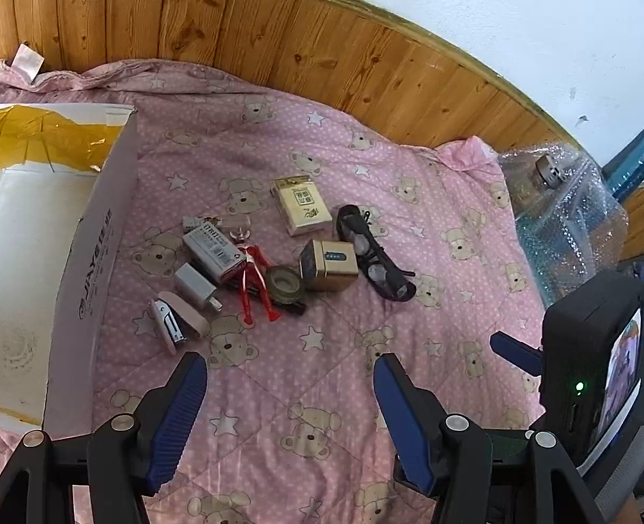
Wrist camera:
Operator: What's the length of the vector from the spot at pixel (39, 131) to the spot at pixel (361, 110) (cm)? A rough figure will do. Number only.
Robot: 49
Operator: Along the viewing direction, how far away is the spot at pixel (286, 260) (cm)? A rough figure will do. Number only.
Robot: 38
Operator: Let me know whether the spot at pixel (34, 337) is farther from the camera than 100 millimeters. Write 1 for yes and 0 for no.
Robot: 1
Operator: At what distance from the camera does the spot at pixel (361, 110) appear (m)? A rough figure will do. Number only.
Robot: 0.53
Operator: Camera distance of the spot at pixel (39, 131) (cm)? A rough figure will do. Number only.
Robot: 24
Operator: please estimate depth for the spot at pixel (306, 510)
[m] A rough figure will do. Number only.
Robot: 0.26
